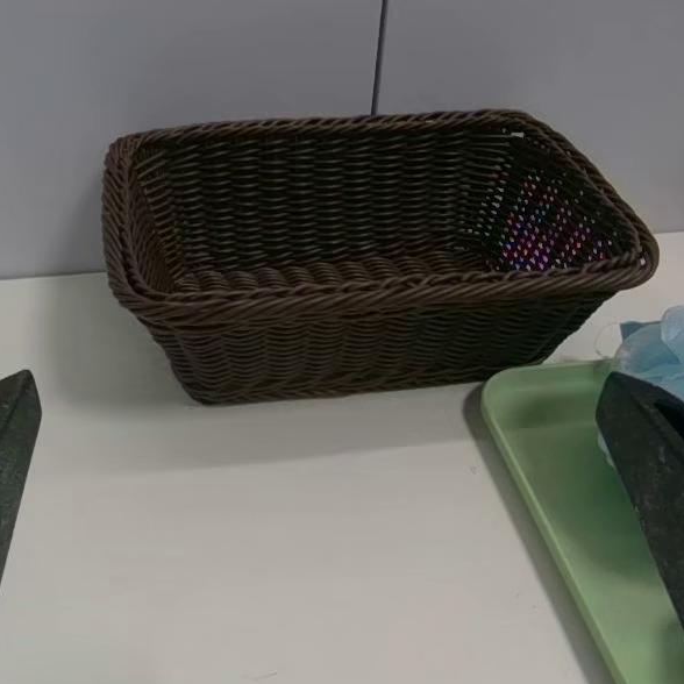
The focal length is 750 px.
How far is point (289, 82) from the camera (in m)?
0.490
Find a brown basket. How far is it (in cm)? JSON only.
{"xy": [358, 254], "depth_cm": 56.0}
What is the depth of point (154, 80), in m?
0.480
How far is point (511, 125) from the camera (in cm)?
50.7
